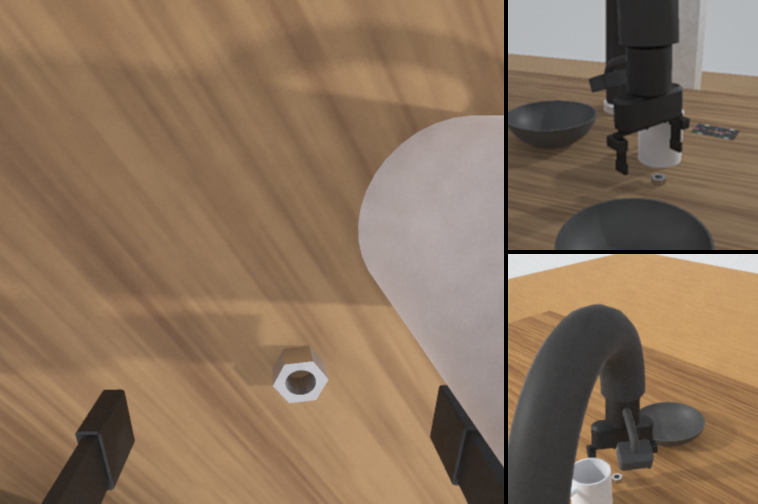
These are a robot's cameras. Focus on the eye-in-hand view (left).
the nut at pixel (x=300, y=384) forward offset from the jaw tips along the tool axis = 32 millimeters
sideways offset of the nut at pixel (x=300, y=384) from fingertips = right by 8 millimeters
